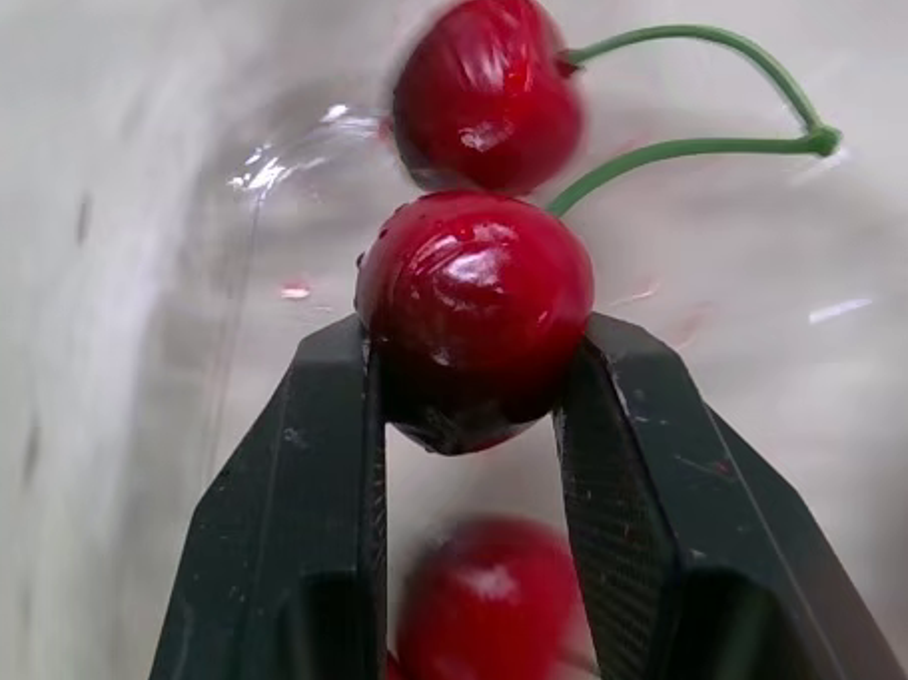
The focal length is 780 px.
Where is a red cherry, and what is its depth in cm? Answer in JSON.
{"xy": [487, 116], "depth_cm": 11.4}
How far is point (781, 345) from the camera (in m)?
0.141
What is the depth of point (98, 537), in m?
0.136
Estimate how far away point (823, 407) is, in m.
0.138
